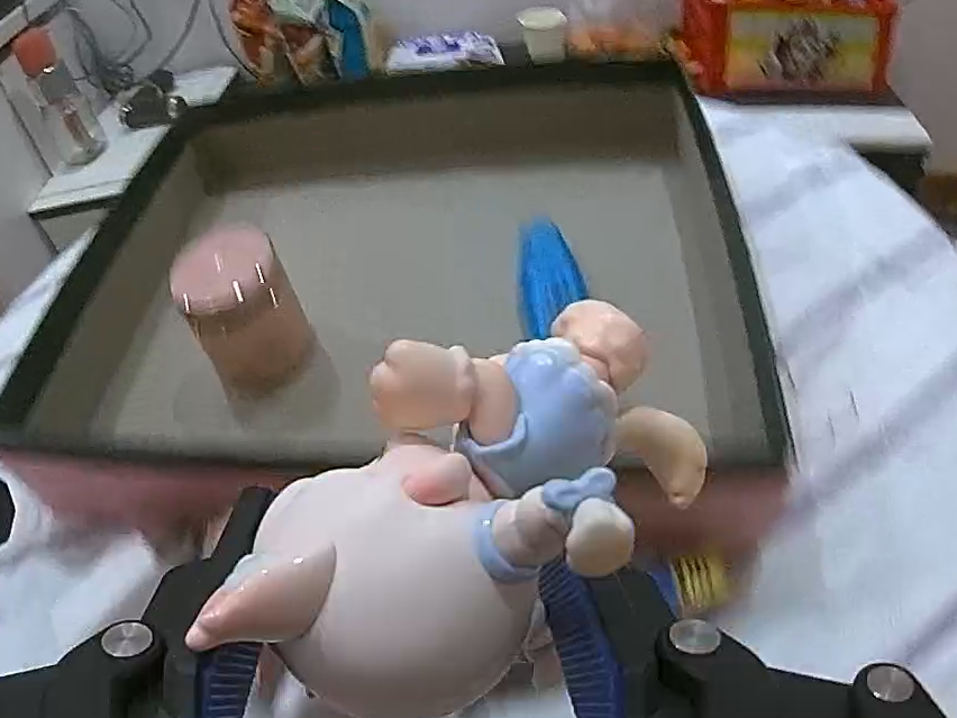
(1) Is the width of the pink round jar too great for fingers that open to 10 cm? Answer in JSON.
Solution: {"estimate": false}
(2) Answer down or up: on screen, which way is the pink round jar from the black-rimmed grey tray near [722, 197]? Answer in JSON.
Solution: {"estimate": "down"}
(3) The blue case near [548, 270] stays put; if you carried the pink round jar there, would you move it right or left across the image? Answer in JSON.
Solution: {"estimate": "right"}
